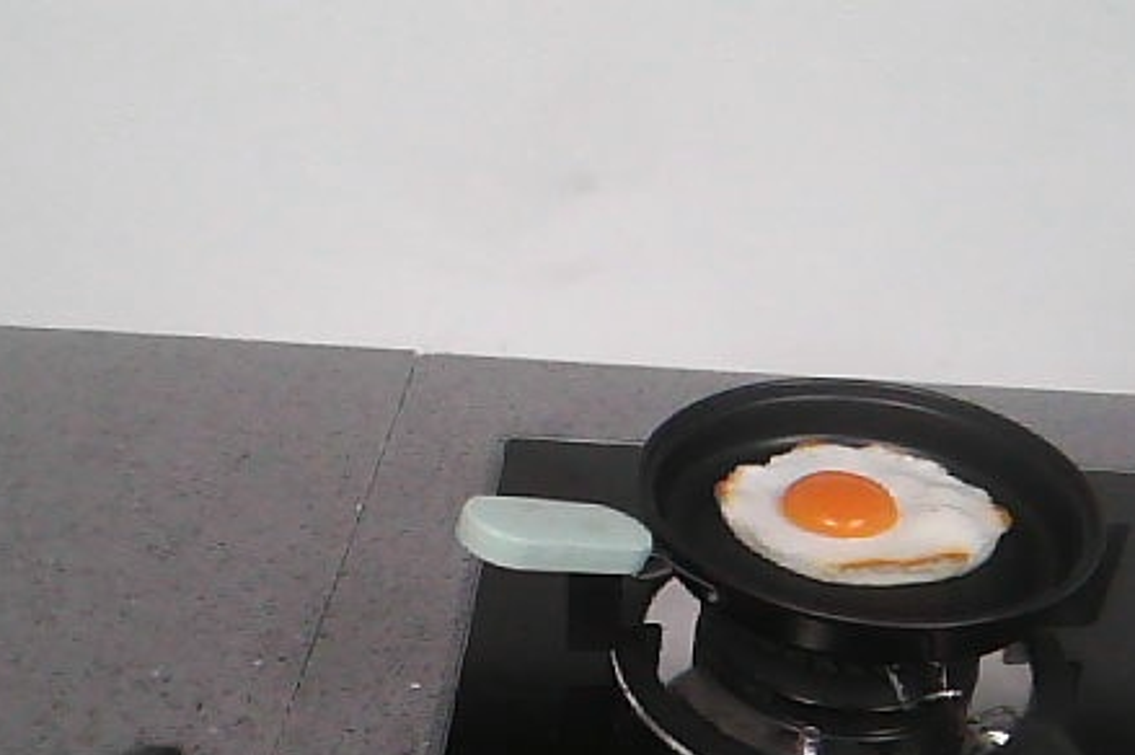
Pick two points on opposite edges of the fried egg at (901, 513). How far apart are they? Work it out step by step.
True size: about 10.6 cm
Edge pixels: (722, 513), (1007, 513)
Size in pixels = 1007 - 722 = 285 px
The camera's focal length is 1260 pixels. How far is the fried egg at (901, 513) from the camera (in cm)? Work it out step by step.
Distance = focal length * true size / size in pixels = 1260 * 10.6 / 285 = 46.9 cm
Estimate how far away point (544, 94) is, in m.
0.640
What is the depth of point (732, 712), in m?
0.462
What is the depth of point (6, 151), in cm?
66.1
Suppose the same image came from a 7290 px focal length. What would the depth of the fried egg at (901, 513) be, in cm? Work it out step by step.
Distance = focal length * true size / size in pixels = 7290 * 10.6 / 285 = 271.1 cm
